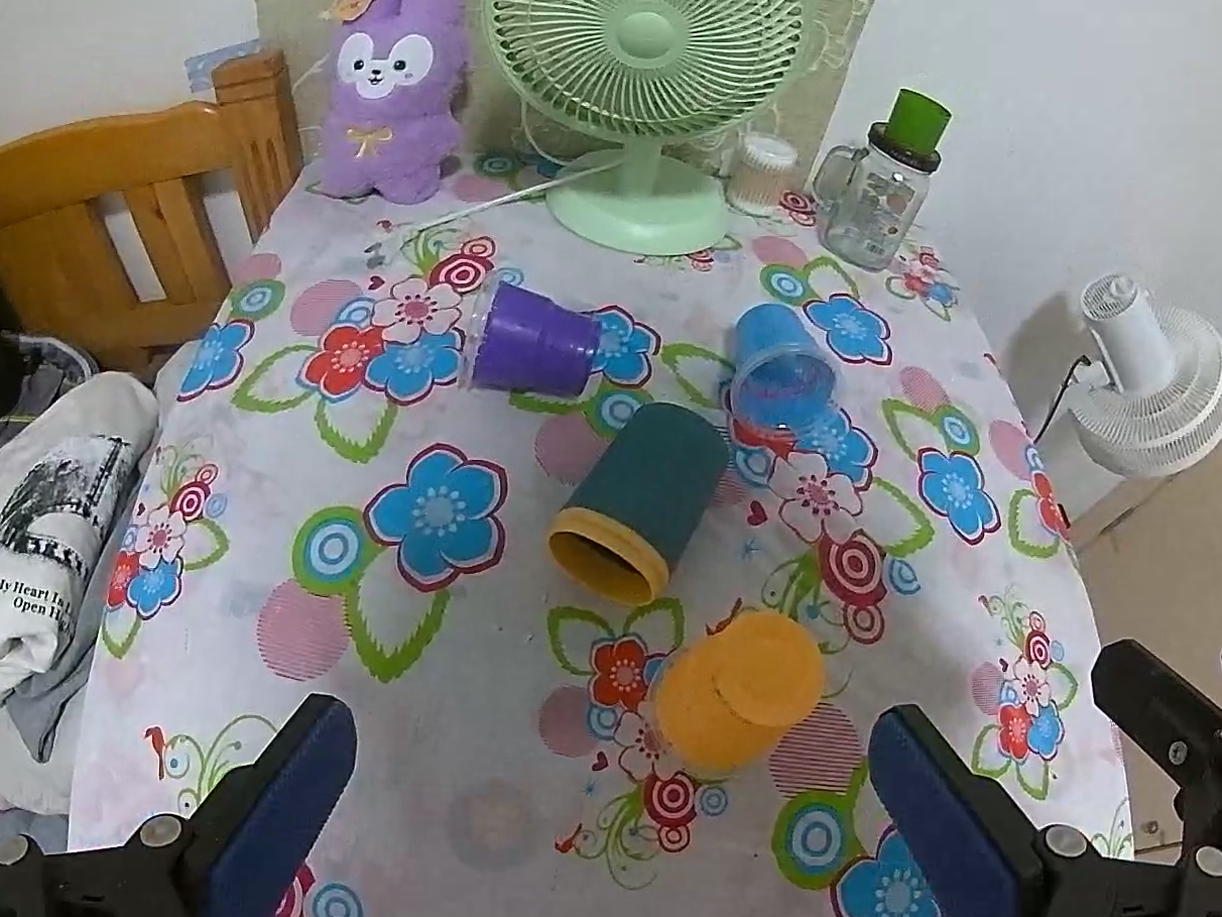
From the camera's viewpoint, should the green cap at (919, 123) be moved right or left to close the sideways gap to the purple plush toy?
Left.
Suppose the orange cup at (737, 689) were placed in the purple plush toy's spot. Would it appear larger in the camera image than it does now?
No.
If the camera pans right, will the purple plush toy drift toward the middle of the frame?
No.
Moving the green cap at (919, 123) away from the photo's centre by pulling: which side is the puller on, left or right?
Right.
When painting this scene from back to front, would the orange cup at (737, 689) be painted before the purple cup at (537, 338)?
No.
